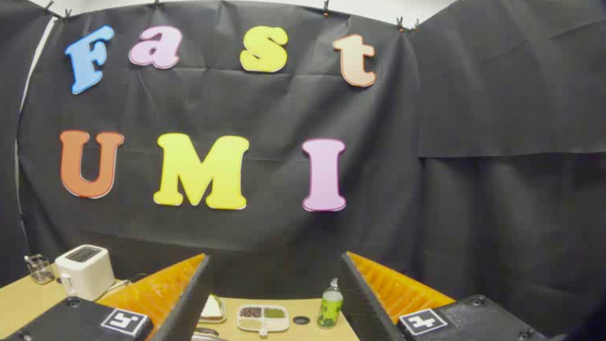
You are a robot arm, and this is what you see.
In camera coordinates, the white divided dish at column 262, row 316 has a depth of 669 millimetres.
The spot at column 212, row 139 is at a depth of 907 millimetres.
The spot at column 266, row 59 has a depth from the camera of 955 millimetres.
